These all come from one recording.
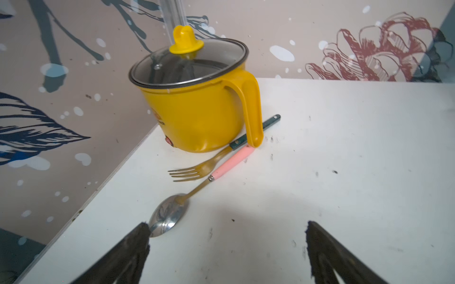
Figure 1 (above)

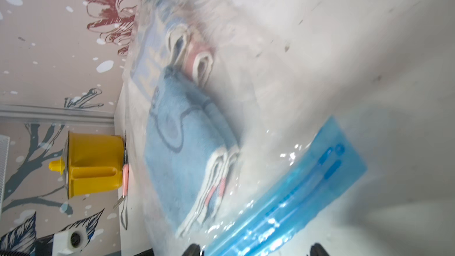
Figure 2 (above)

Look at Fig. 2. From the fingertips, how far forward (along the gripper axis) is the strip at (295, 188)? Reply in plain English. 4.2 centimetres from the fingertips.
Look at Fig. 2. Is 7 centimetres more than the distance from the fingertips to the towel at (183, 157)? nope
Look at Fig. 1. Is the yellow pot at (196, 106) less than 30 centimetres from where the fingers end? yep
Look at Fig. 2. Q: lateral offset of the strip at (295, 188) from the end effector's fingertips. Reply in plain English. Best guess: 2.6 centimetres to the right.
